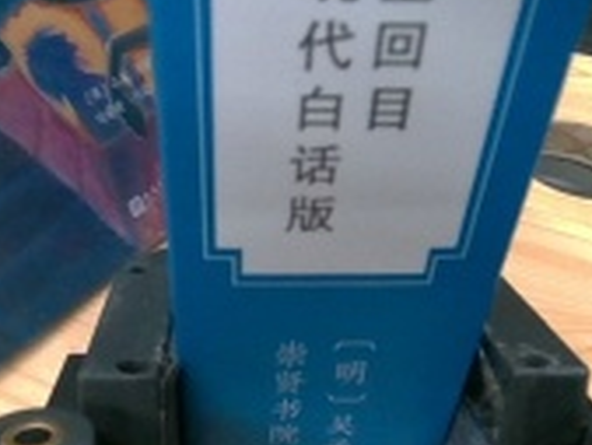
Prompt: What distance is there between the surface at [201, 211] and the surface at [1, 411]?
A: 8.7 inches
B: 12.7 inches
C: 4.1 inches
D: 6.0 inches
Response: D: 6.0 inches

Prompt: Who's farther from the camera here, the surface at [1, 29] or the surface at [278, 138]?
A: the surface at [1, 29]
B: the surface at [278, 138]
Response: A: the surface at [1, 29]

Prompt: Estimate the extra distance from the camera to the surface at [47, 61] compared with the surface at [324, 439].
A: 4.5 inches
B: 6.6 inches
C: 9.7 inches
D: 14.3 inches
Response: A: 4.5 inches

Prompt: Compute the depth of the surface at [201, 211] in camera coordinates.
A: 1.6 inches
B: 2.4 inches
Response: B: 2.4 inches

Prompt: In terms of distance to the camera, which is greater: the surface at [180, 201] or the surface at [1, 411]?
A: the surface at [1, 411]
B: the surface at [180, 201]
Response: A: the surface at [1, 411]

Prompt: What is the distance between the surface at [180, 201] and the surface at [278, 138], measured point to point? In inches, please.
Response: 0.4 inches.

